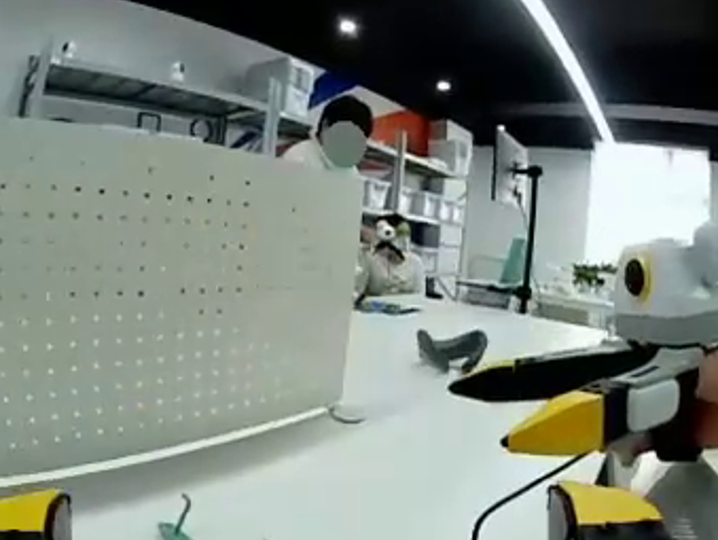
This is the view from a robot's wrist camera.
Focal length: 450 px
**Give the depth of point x=134, y=299 relative to the camera.**
approx. 425 millimetres

**ok so point x=280, y=505 and point x=371, y=384, which one is further away from the camera in this shot**
point x=371, y=384

**What is the depth value of point x=395, y=151?**
approx. 3947 millimetres

**Which sits closer to the camera, point x=420, y=94 or point x=314, y=236, in this frame?**
point x=314, y=236

**Estimate depth: point x=462, y=30.**
approx. 3593 millimetres

